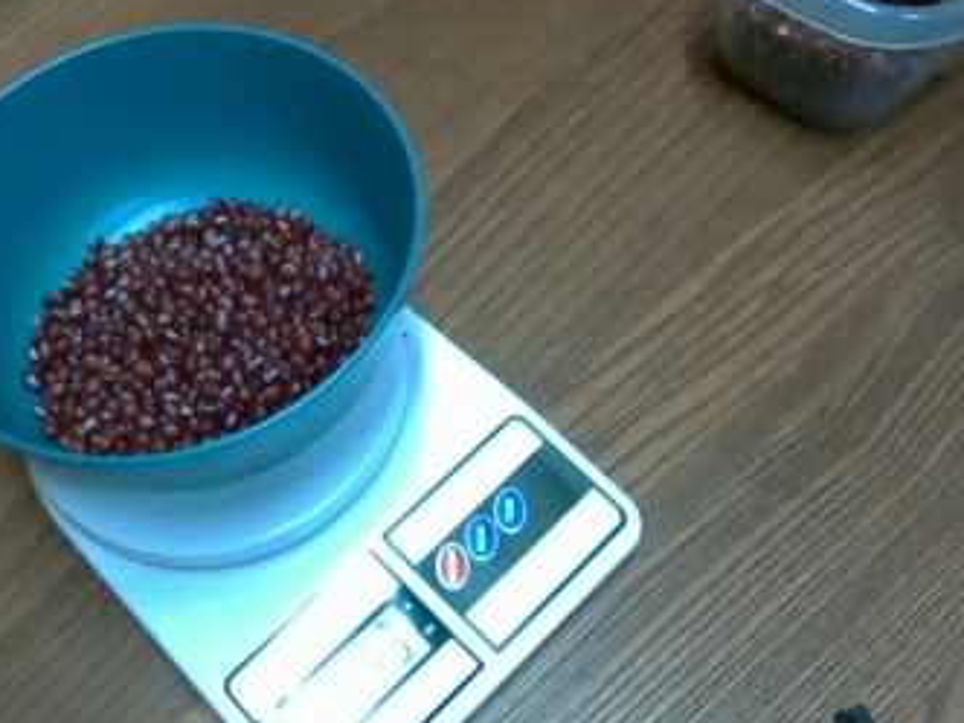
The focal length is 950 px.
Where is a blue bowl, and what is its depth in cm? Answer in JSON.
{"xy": [175, 117], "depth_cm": 35.2}
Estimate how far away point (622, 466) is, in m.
0.354
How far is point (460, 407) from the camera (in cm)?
34.5
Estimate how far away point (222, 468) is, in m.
0.277
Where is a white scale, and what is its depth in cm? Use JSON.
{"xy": [349, 585], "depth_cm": 32.0}
